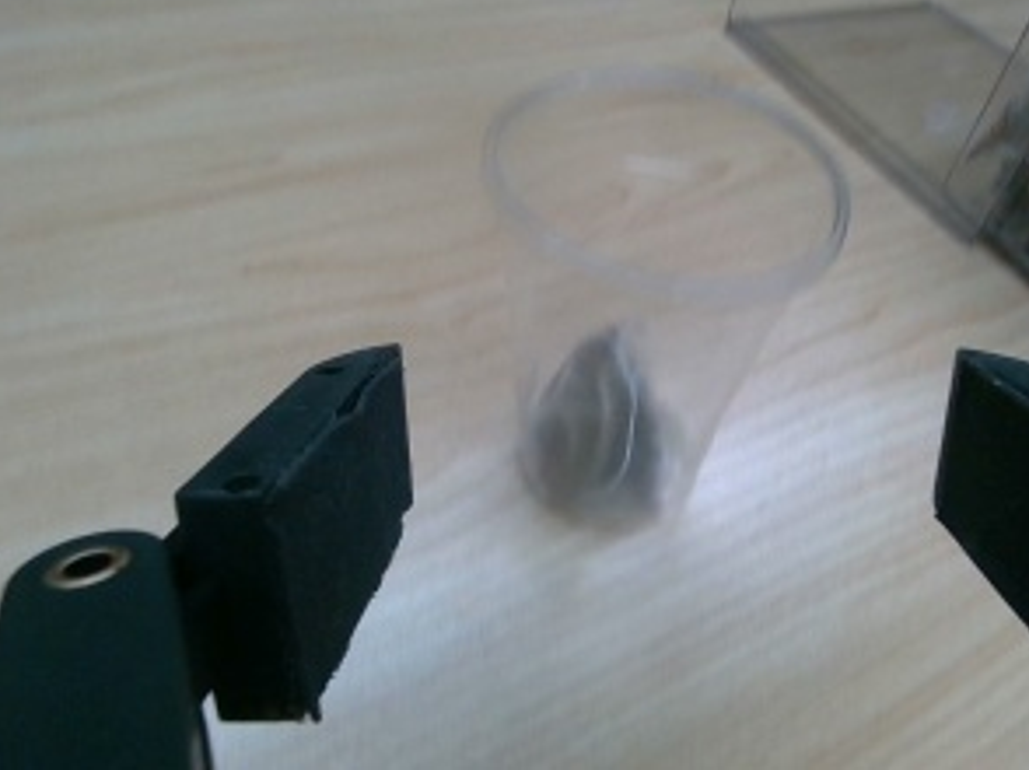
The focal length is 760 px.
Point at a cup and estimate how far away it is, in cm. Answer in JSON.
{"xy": [666, 187], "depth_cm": 18.1}
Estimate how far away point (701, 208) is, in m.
0.181
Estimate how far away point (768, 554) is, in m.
0.198
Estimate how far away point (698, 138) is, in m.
0.172
